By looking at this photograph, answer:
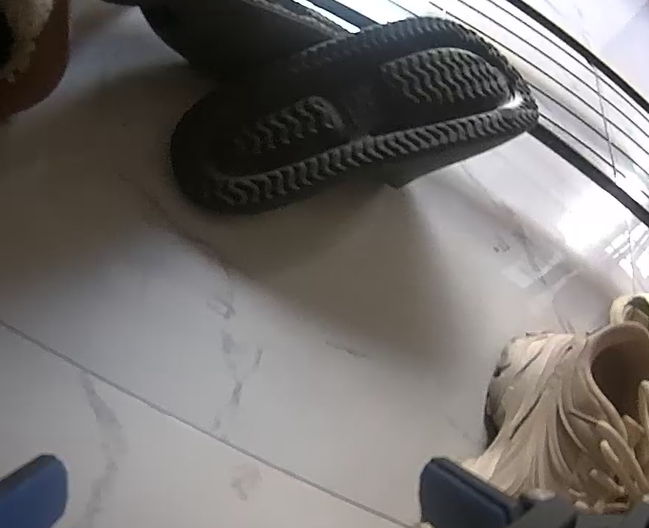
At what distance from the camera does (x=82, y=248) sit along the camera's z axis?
0.29m

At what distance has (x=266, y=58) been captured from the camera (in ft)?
1.16

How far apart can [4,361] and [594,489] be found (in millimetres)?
315

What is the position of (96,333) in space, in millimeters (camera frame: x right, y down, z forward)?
(-120, 36, 270)

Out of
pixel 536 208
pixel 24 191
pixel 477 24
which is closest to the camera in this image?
pixel 24 191

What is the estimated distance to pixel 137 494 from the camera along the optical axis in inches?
9.32

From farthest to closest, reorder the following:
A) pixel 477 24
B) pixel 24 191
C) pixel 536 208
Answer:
pixel 477 24 > pixel 536 208 > pixel 24 191

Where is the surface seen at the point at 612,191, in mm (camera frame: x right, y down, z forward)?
(294, -81, 498)

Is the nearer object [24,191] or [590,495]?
[590,495]

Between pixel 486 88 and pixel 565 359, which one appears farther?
pixel 486 88

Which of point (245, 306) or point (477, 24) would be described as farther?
point (477, 24)

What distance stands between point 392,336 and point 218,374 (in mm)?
119

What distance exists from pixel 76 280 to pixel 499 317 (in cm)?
29.7

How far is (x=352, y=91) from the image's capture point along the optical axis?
0.36 meters

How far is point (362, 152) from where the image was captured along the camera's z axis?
0.35 meters

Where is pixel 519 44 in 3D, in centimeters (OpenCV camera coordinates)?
(27.9, -31.0, 69.3)

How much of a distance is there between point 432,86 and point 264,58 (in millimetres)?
119

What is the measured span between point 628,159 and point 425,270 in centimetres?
48.5

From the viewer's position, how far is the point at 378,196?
1.336 ft

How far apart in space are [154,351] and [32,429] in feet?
0.25

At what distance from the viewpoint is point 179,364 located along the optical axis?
281 millimetres

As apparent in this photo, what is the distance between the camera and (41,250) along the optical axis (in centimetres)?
28.0

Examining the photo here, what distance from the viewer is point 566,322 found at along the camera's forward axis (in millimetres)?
436
